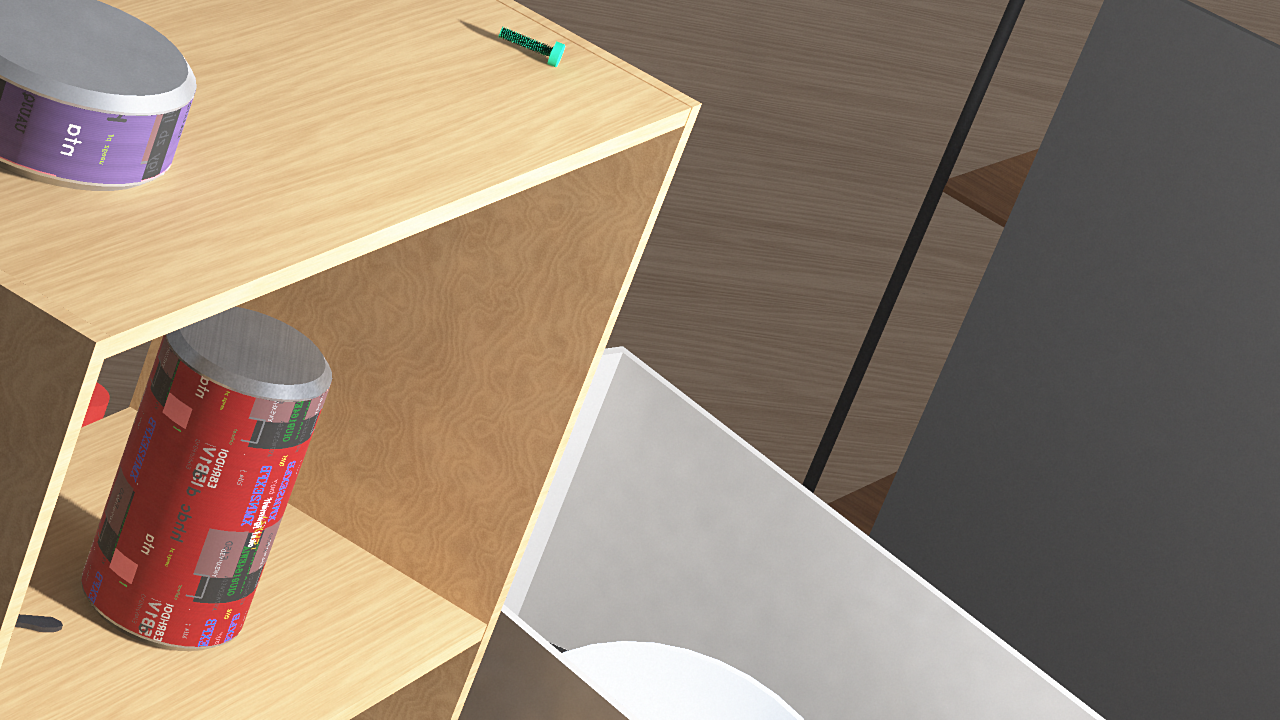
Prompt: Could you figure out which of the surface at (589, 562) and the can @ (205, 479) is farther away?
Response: The surface at (589, 562).

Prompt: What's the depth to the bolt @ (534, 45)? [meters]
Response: 1.47 m.

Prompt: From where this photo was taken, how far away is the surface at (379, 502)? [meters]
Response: 1.60 m.

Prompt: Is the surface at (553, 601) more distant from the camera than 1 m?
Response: Yes.

